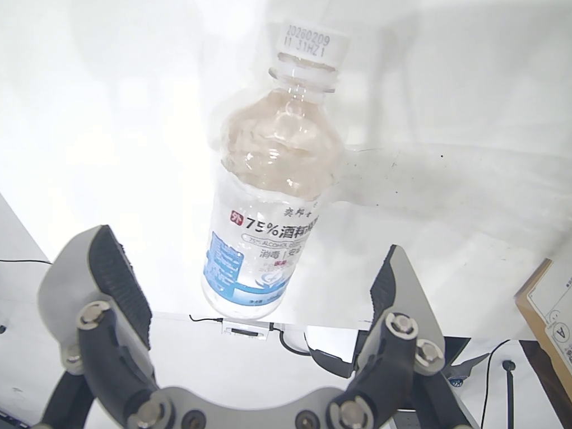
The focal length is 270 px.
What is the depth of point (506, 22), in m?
0.115
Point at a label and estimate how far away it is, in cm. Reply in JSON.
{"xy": [259, 231], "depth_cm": 14.1}
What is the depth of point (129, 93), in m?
0.162
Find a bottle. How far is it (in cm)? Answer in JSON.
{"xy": [282, 151], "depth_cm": 12.5}
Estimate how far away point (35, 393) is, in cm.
273.4
